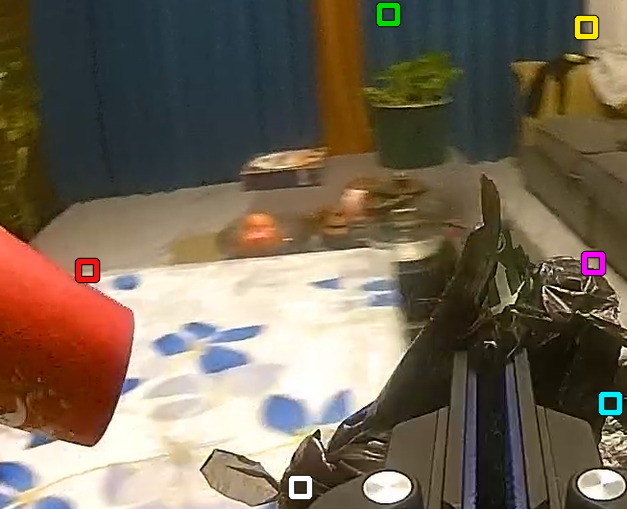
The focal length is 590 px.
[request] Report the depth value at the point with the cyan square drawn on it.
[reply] Around 110 millimetres
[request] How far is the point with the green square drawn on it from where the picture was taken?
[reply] Around 3070 millimetres
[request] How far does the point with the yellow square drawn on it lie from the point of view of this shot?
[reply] Around 2878 millimetres
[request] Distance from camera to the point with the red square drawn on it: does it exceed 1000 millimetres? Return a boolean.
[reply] True
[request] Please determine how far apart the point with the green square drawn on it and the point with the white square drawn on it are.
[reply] Around 3265 millimetres
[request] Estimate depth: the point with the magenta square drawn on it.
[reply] Around 1874 millimetres
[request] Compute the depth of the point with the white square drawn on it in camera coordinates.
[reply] Around 125 millimetres
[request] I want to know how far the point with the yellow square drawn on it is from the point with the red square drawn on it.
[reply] Around 2850 millimetres
